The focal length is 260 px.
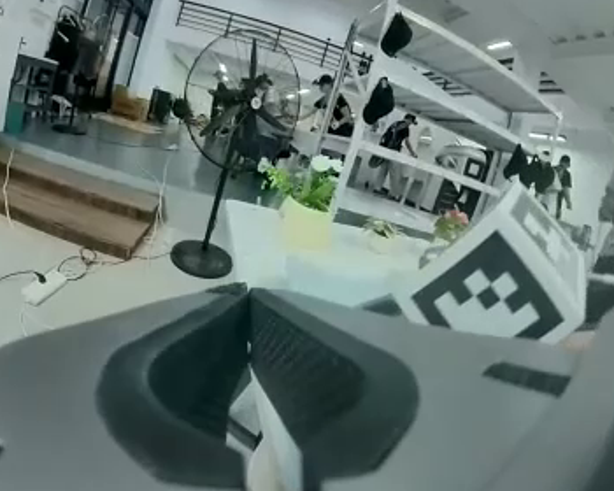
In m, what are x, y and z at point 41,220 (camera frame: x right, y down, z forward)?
(-1.501, -0.032, 1.074)

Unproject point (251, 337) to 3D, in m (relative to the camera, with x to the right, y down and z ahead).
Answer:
(-0.022, 0.040, 0.115)

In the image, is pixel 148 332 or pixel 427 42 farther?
pixel 427 42

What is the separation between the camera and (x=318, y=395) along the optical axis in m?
0.09

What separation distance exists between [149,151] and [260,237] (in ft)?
8.97

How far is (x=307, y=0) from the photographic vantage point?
17.067 ft

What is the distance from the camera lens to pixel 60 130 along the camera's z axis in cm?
188.0

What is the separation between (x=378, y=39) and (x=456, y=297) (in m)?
2.19

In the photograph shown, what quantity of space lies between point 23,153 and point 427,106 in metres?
3.15

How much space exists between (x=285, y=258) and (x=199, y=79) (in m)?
1.07

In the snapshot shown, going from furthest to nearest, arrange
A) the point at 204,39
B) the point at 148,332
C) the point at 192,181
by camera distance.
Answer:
1. the point at 204,39
2. the point at 192,181
3. the point at 148,332

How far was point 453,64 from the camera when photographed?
1666 millimetres

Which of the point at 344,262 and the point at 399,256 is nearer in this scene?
the point at 344,262

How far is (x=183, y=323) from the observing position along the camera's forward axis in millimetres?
80

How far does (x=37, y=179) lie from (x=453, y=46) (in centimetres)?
300.6

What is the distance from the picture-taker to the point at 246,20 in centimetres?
512.1

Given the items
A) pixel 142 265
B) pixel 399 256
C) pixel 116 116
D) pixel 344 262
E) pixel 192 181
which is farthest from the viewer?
pixel 116 116

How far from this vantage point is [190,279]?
146.5 centimetres

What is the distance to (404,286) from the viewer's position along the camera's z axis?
0.14 m

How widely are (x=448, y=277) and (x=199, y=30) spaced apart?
7787 millimetres

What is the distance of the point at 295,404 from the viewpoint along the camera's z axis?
9.5cm

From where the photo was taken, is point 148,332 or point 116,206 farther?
point 116,206

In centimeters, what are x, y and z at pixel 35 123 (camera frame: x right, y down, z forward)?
(-289.5, -111.5, 170.6)
